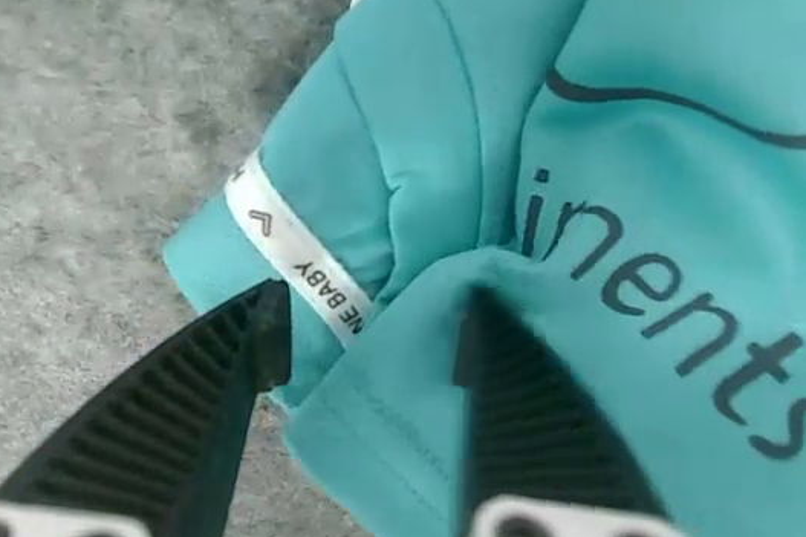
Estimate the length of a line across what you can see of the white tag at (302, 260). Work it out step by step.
Physical size ≈ 3.9 cm
Opposite edges: (235, 173), (358, 333)
Size in the image = √((358 − 235)² + (333 − 173)²) = 202 px
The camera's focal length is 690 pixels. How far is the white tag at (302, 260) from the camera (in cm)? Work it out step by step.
Distance = focal length × physical size ÷ size in the image = 690 × 3.9 ÷ 202 = 13.3 cm
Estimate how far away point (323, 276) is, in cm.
13.0
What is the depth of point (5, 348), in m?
0.20
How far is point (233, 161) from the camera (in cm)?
17.3
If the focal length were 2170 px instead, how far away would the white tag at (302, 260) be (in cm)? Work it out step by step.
Distance = focal length × physical size ÷ size in the image = 2170 × 3.9 ÷ 202 = 41.9 cm
